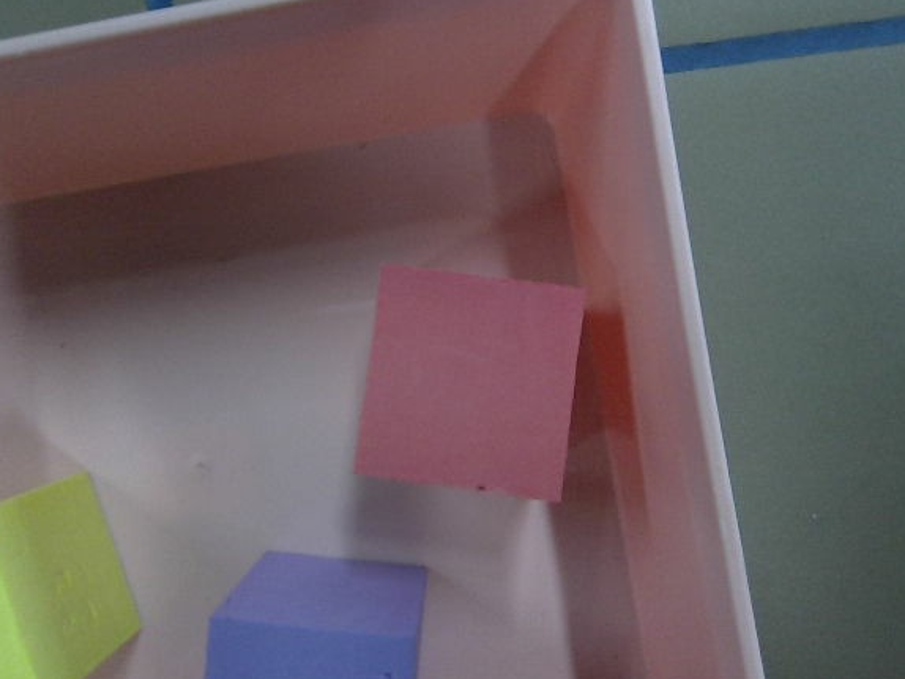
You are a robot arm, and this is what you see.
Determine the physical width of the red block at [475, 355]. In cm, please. The red block at [475, 355] is approximately 6.0 centimeters in width.
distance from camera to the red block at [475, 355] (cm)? The distance from the camera to the red block at [475, 355] is 21.3 centimeters.
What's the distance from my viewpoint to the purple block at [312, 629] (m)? The camera sees the purple block at [312, 629] at a depth of 0.211 meters.
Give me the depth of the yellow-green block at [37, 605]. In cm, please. From the viewpoint of this photo, the yellow-green block at [37, 605] is 22.6 centimeters away.
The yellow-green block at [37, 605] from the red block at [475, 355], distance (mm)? The yellow-green block at [37, 605] and the red block at [475, 355] are 157 millimeters apart.
